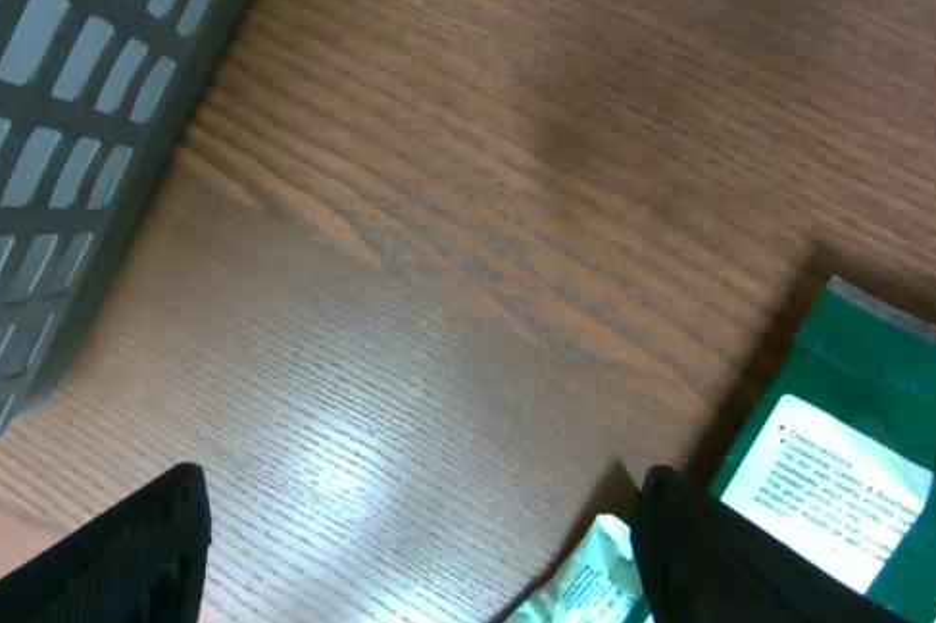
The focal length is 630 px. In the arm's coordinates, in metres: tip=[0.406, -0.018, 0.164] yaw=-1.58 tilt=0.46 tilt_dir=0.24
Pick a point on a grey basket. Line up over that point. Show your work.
Grey basket: pixel (8, 50)
Spot straight below the gripper: (461, 355)
Offset right in the picture ≈ -0.109 m
Offset up in the picture ≈ 0.089 m
Picture right, in the arm's axes = (cos(yaw), sin(yaw)) = (cos(-1.58), sin(-1.58)) = (-0.009, -1.000)
Picture up, in the arm's axes = (-sin(yaw), cos(yaw)) = (1.000, -0.009)
Move = offset right × picture right + offset up × picture up = -0.109 × (-0.009, -1.000) + 0.089 × (1.000, -0.009) = (0.090, 0.108) m
Target = tip + move = (0.406, -0.018) + (0.090, 0.108) = (0.496, 0.090) m
Length of the move = √(0.090² + 0.108²) = 0.141 m
Lined up to begin with (within 0.02 m)? 0.141 ≥ 0.02, so no
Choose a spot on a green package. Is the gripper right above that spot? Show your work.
Green package: pixel (875, 468)
Spot straight below the gripper: (461, 355)
Offset right in the picture ≈ 0.141 m
Offset up in the picture ≈ -0.029 m
Picture right, in the arm's axes = (cos(yaw), sin(yaw)) = (cos(-1.58), sin(-1.58)) = (-0.009, -1.000)
Picture up, in the arm's axes = (-sin(yaw), cos(yaw)) = (1.000, -0.009)
Move = offset right × picture right + offset up × picture up = 0.141 × (-0.009, -1.000) + (-0.029) × (1.000, -0.009) = (-0.030, -0.141) m
Target = tip + move = (0.406, -0.018) + (-0.030, -0.141) = (0.376, -0.159) m
Length of the move = √((-0.030)² + (-0.141)²) = 0.144 m
Lined up (within 0.02 m)? 0.144 ≥ 0.02, so no
